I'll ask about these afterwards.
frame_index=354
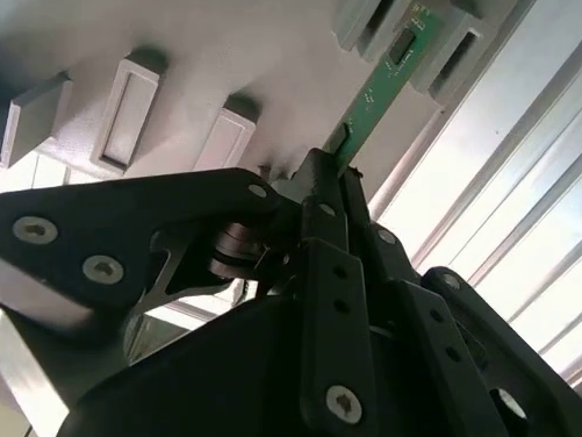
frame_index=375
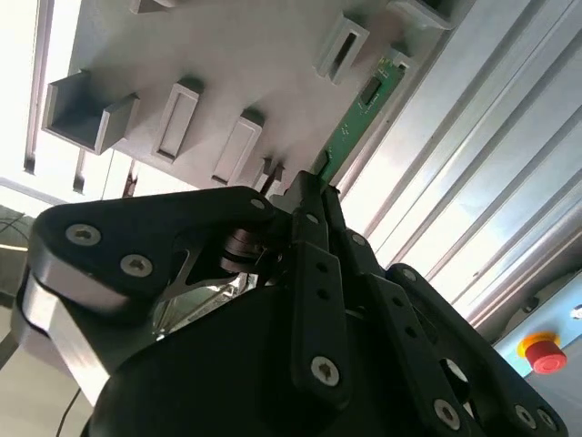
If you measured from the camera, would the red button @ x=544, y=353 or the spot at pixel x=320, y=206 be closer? The spot at pixel x=320, y=206.
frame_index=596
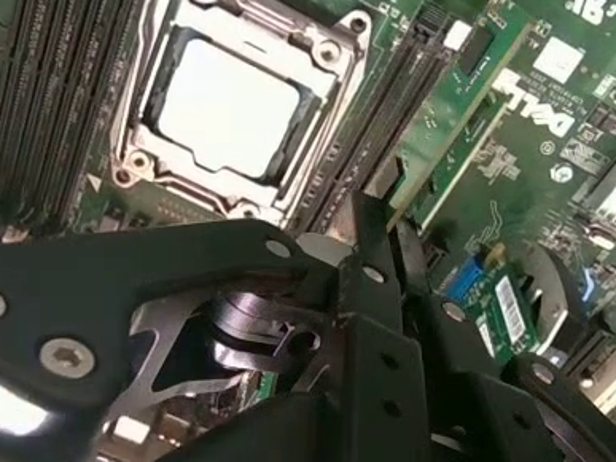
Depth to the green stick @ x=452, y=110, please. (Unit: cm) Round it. 23 centimetres.
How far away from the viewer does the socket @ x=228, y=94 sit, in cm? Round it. 23 centimetres.
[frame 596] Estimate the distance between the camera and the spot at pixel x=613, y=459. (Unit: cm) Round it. 10 centimetres.
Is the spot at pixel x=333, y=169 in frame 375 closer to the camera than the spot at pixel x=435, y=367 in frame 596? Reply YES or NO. NO.
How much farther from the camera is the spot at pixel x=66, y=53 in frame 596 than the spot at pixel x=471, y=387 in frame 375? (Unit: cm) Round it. 14 centimetres.
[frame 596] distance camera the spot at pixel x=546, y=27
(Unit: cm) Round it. 21 centimetres.
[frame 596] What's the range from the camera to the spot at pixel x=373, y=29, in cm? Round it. 22 centimetres.
